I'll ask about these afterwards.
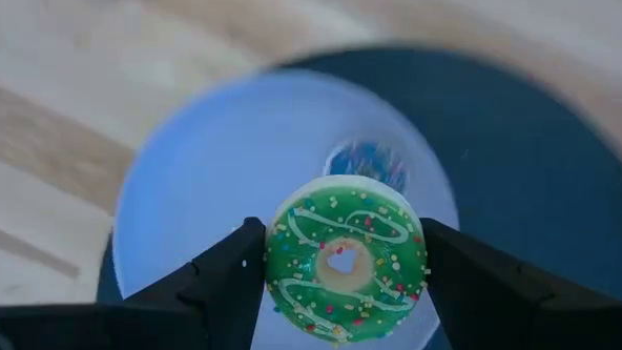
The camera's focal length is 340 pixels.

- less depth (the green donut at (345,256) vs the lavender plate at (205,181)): The green donut.
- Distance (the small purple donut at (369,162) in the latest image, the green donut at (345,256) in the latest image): 4in.
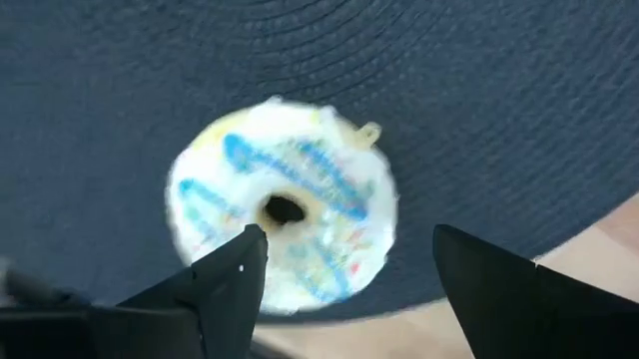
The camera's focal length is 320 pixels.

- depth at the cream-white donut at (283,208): 4in.
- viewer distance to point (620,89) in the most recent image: 4in.
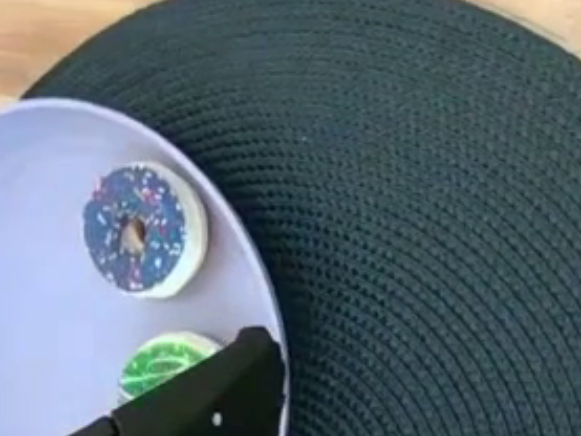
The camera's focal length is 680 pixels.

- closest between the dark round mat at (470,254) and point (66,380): The dark round mat at (470,254).
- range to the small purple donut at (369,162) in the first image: 7in.
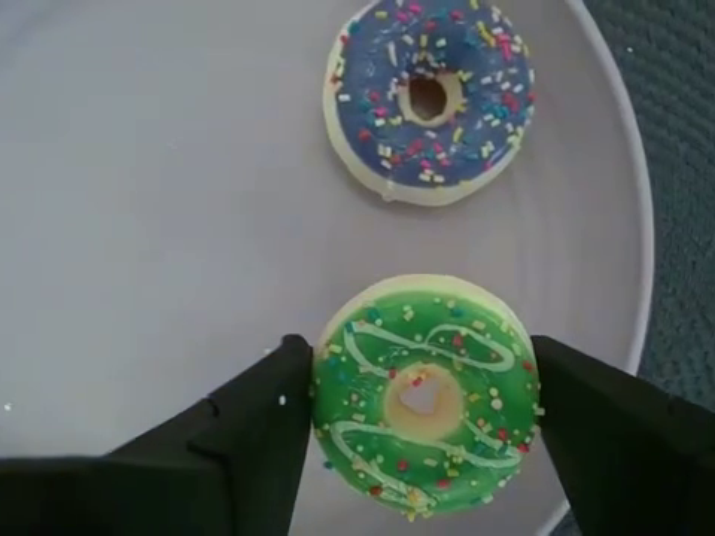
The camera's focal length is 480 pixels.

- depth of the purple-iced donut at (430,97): 4in.
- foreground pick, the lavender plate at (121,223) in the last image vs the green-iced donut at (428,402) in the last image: The green-iced donut.
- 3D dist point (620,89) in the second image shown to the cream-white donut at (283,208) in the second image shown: 5in.
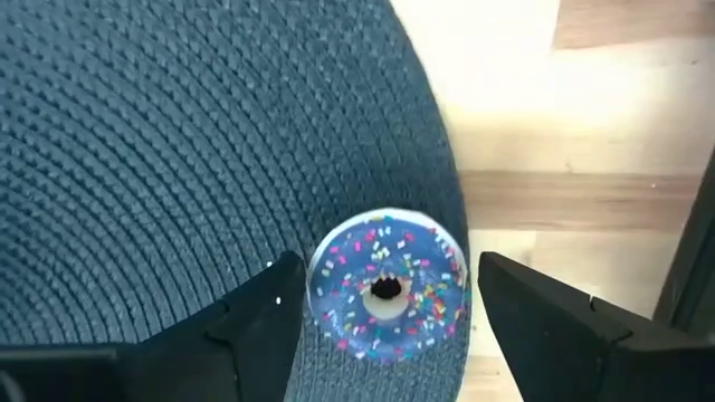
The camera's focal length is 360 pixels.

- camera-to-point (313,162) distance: 4in.
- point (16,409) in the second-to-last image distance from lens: 4in.
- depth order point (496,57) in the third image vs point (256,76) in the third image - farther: Point (256,76) in the third image.
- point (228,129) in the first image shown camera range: 8in.
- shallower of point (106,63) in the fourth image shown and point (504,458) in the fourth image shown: Point (504,458) in the fourth image shown.
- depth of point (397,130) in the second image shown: 5in.
